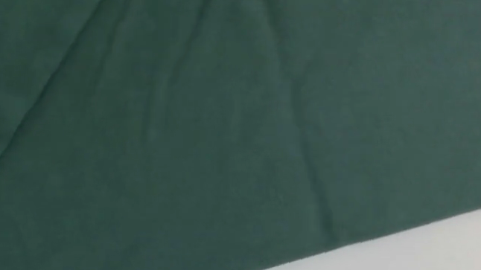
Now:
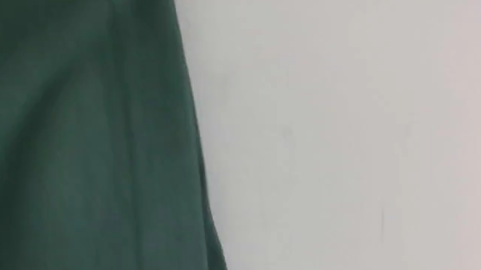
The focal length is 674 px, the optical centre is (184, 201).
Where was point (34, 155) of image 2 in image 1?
out of view
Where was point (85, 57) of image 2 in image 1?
out of view
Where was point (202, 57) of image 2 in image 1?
out of view
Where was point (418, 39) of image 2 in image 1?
out of view
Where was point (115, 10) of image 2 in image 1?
out of view
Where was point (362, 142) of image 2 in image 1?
out of view
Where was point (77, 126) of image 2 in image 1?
out of view
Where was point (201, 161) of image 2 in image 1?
out of view
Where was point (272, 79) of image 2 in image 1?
out of view
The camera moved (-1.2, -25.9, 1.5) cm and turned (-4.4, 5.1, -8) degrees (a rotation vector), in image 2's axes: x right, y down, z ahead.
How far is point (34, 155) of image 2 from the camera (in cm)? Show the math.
In image 1: out of view, so can't triangulate
Estimated depth: about 22.9 cm
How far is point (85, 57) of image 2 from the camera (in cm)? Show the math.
In image 1: out of view, so can't triangulate
Estimated depth: about 22.5 cm
